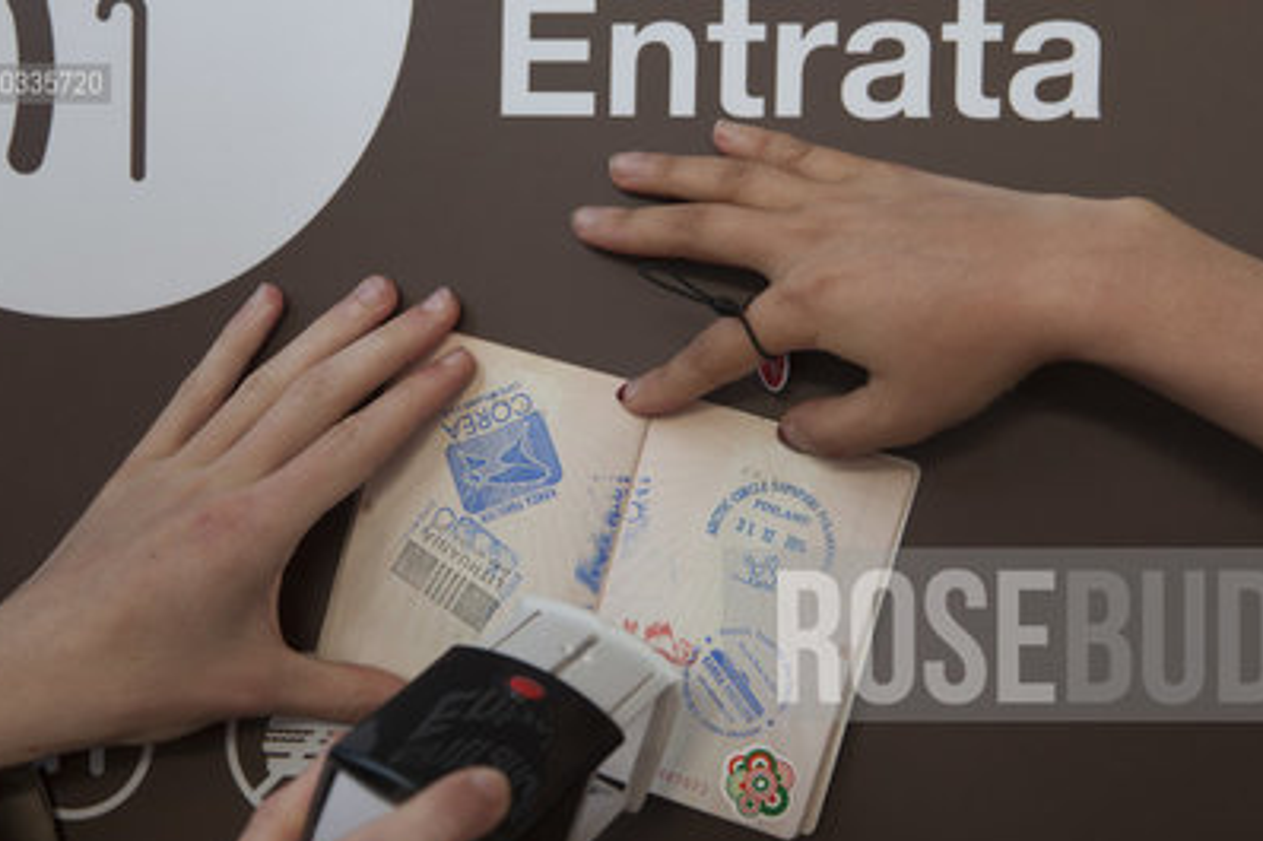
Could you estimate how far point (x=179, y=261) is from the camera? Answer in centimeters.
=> In this image, the depth of point (x=179, y=261) is roughly 57.6 centimeters.
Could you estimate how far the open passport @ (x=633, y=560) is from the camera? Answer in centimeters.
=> In this image, the depth of the open passport @ (x=633, y=560) is roughly 55.3 centimeters.
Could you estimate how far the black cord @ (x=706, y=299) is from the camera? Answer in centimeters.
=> In this image, the depth of the black cord @ (x=706, y=299) is roughly 54.7 centimeters.
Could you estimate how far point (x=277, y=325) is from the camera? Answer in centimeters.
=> In this image, the depth of point (x=277, y=325) is roughly 57.1 centimeters.
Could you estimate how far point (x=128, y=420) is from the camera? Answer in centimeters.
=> In this image, the depth of point (x=128, y=420) is roughly 57.5 centimeters.
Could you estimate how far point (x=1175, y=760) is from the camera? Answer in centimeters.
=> In this image, the depth of point (x=1175, y=760) is roughly 54.9 centimeters.
